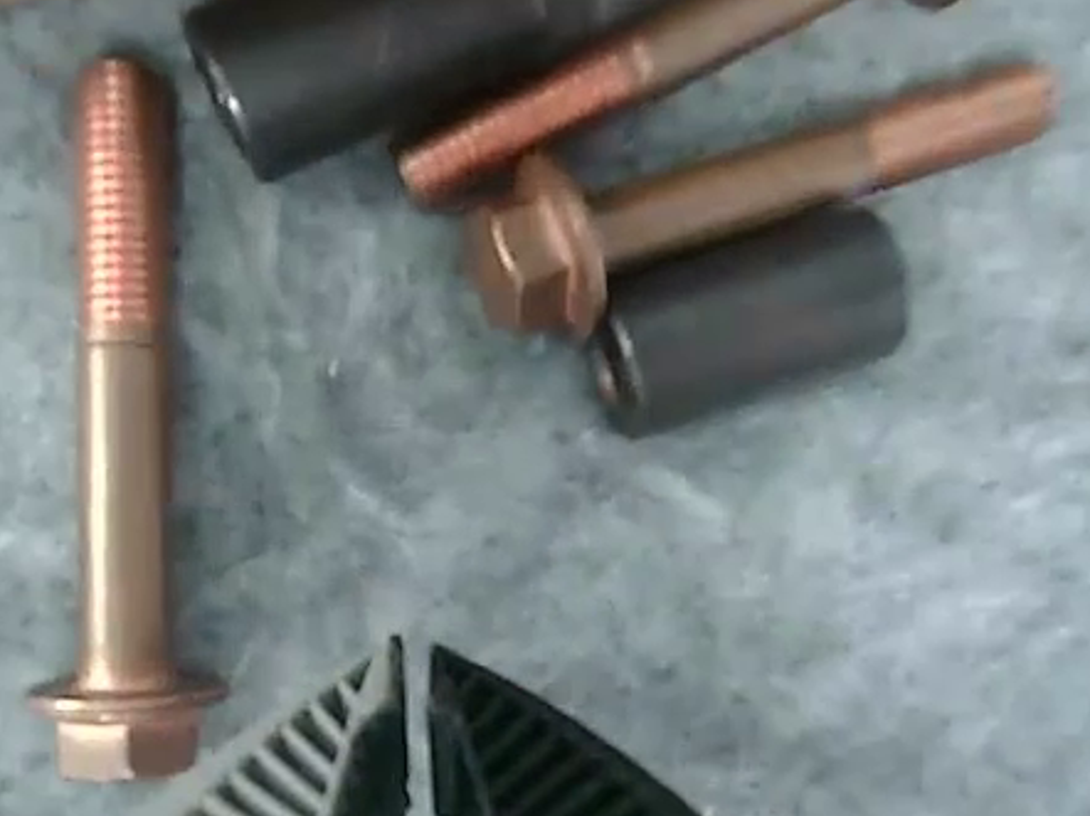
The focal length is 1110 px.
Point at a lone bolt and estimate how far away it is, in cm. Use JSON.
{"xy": [117, 410], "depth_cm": 11.5}
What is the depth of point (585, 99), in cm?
11.5
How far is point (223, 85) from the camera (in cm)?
10.7
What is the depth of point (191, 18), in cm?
10.8
